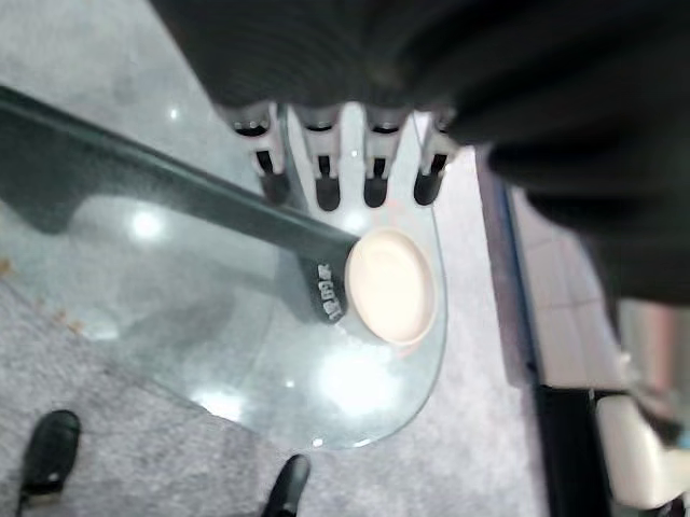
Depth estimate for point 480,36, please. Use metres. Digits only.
0.041
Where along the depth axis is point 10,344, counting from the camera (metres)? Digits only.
0.565
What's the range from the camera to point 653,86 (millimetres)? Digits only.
38
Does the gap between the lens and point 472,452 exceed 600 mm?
Yes
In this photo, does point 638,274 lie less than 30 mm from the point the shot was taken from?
No
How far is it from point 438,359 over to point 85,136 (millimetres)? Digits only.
594
